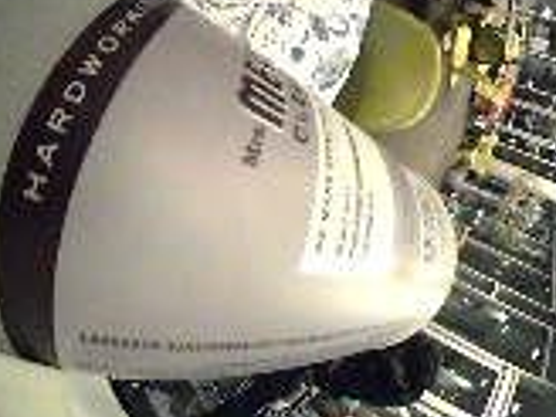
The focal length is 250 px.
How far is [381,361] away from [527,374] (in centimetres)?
343.9

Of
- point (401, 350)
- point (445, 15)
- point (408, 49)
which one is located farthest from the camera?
point (445, 15)

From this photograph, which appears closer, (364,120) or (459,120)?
(364,120)

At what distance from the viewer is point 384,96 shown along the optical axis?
2.505ft

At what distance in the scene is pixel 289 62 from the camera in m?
0.414

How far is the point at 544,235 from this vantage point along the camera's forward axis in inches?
103.71

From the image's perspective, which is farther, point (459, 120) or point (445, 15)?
point (459, 120)

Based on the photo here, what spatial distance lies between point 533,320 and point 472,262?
4.609 ft

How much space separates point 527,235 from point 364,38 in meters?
4.310

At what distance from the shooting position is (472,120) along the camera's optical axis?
10.694ft

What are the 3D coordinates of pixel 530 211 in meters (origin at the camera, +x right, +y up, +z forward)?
(3.908, -0.182, 2.776)

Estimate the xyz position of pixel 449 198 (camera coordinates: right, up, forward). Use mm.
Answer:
(2815, 115, 3618)

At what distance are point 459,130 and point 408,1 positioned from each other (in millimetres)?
2448

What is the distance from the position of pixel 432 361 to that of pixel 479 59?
109.18 inches

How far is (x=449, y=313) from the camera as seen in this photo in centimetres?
334.1

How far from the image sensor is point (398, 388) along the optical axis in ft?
3.803

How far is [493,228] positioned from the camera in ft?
10.524

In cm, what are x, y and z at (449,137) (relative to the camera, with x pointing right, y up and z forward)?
(244.4, 100.7, 304.1)

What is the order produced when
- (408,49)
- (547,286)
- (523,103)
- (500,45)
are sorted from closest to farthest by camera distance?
(408,49) → (500,45) → (547,286) → (523,103)

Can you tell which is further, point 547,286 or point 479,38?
point 547,286

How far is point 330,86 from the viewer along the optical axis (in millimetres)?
495

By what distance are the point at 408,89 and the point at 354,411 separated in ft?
5.997

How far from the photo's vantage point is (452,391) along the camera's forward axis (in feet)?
9.192
